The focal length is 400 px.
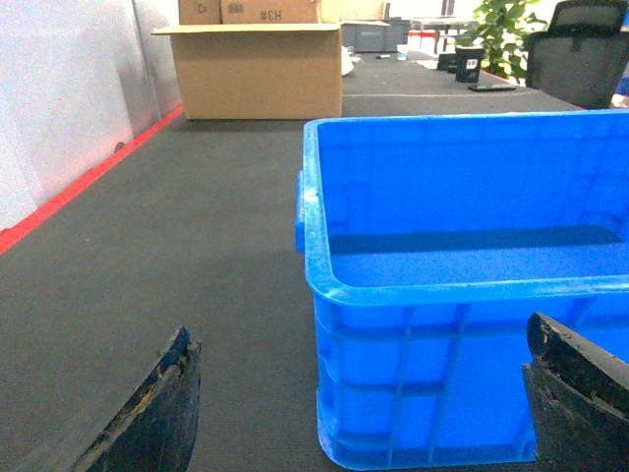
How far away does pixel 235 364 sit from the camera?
36.9 centimetres

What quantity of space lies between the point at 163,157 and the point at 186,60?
0.343 m

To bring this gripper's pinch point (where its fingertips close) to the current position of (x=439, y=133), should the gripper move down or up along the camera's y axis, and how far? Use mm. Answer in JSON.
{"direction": "up", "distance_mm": 156}

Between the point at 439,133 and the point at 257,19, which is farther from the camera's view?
the point at 257,19

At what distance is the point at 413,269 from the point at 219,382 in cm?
25.3

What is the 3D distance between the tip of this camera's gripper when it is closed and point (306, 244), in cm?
14.0

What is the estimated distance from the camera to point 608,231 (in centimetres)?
53.3

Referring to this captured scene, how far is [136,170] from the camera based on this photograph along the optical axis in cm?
81.6

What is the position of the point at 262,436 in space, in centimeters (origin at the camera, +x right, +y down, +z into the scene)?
(-4.7, 14.8, 30.8)

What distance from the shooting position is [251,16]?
102.0 centimetres

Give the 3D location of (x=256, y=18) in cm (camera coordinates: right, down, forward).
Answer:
(-17.4, -58.9, 102.1)

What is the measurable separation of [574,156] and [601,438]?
1.676 ft

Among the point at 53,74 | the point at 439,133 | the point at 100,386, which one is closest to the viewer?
the point at 100,386

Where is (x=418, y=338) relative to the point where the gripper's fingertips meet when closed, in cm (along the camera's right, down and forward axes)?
(4.2, 2.7, 11.2)

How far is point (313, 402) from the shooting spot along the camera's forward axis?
1.093 ft

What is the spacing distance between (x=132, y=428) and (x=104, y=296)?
17.51 inches

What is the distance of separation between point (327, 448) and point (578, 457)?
23.1cm

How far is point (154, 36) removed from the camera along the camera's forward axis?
114.4 cm

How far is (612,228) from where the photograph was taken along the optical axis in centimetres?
53.2

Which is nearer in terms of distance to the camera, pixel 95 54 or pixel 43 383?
pixel 43 383

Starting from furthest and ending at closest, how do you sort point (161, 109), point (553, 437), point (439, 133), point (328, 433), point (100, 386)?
point (161, 109), point (439, 133), point (100, 386), point (328, 433), point (553, 437)

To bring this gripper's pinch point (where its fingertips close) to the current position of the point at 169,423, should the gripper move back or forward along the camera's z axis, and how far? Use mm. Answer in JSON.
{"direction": "back", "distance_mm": 19}

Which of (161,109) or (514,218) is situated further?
(161,109)

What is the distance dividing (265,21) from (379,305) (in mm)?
1045

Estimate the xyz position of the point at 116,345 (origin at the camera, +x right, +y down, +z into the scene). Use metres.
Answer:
(-0.205, 0.099, 0.394)

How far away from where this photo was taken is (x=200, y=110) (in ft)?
3.660

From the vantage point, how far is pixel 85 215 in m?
0.644
